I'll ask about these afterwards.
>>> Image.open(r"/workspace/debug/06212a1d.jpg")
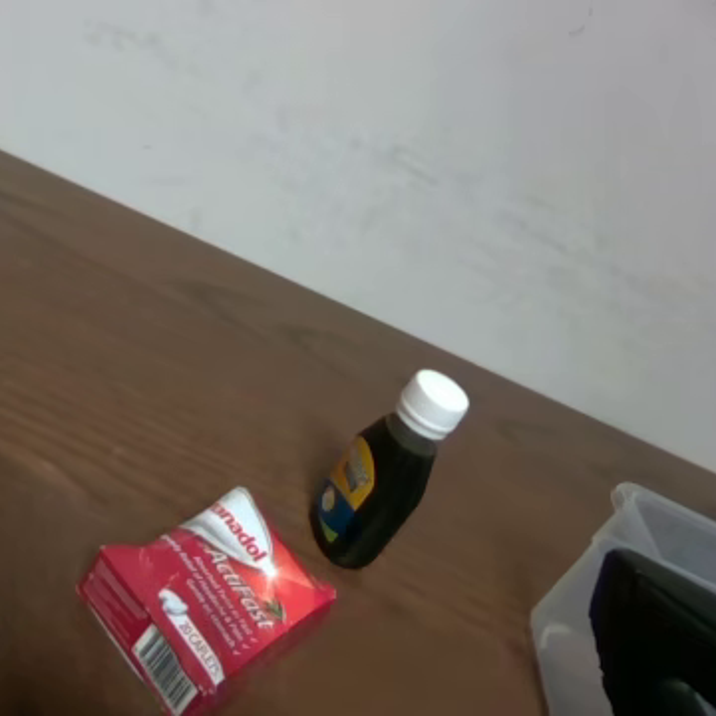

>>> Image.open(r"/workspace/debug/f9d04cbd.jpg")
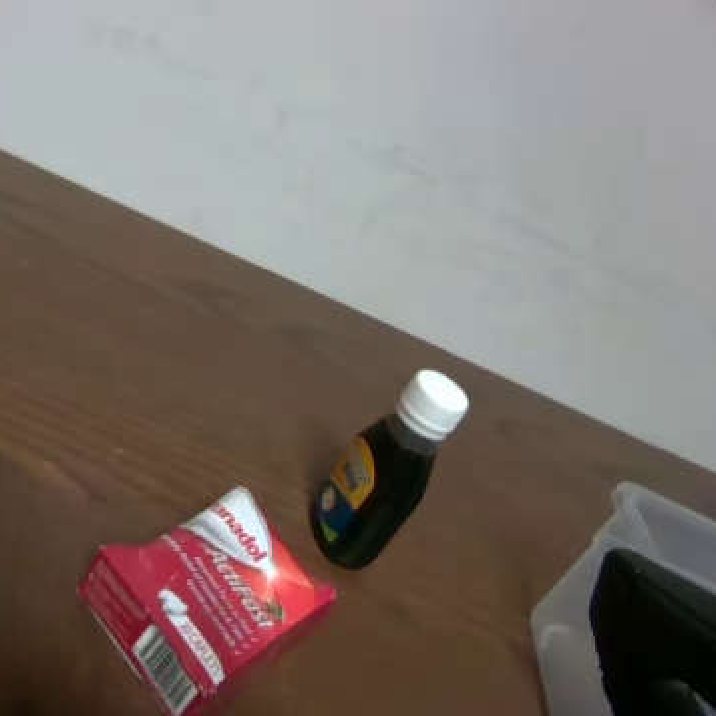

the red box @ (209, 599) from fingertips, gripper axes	Left by 0.9 in / down by 4.8 in / forward by 4.5 in.
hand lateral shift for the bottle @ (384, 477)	Right by 2.2 in.
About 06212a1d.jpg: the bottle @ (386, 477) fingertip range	9.2 in.
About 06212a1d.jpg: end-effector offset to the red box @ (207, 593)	Left by 1.0 in / down by 4.8 in / forward by 4.6 in.
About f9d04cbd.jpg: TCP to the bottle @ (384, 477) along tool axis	7.5 in.
